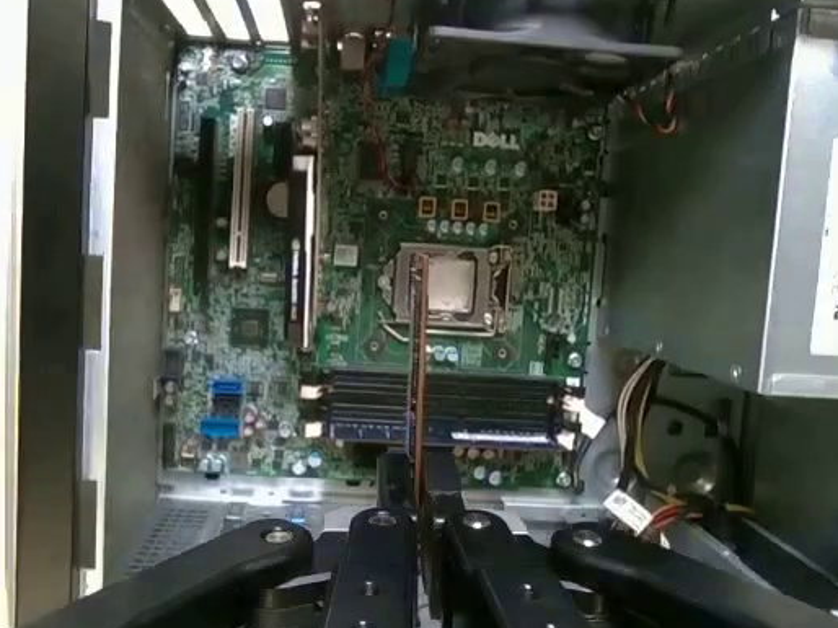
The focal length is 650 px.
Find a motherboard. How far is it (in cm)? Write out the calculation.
Pixel: (473, 185)
Edge pixels: (167, 258), (591, 282)
Size in pixels = sqrt((591 - 167)**2 + (282 - 258)**2) = 425 px
Real size ~ 24.5 cm
Distance from the camera = focal length * real size / size in pixels = 650 * 24.5 / 425 = 37.5 cm
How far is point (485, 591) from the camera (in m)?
0.091
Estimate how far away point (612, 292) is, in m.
0.373
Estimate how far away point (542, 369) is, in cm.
38.1
